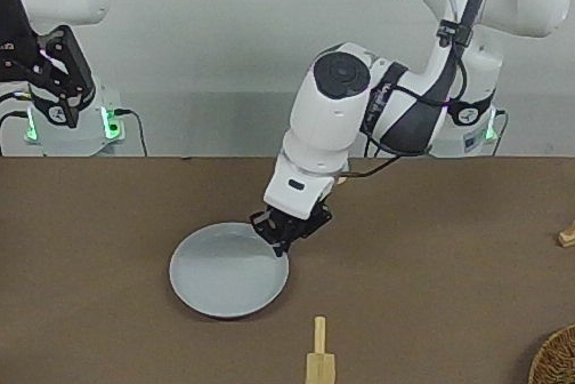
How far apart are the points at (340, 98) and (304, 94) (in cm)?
4.9
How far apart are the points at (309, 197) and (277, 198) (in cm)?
4.2
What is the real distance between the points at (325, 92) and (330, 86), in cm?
0.8
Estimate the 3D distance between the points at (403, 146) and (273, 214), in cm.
21.2
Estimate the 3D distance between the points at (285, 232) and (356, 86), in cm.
28.3
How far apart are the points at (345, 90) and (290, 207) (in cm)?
16.6
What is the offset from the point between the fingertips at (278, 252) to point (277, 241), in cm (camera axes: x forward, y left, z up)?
-4.2, 0.2, 1.4
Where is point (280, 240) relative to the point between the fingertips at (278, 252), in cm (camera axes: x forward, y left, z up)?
-4.9, -0.1, 1.5
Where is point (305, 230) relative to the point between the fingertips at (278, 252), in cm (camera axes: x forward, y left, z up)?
-4.4, -4.0, 3.1
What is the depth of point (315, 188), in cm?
91.3
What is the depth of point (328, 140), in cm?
85.7
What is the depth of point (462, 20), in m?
0.86
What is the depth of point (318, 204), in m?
0.98
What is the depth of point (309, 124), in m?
0.85
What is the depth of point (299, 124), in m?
0.86
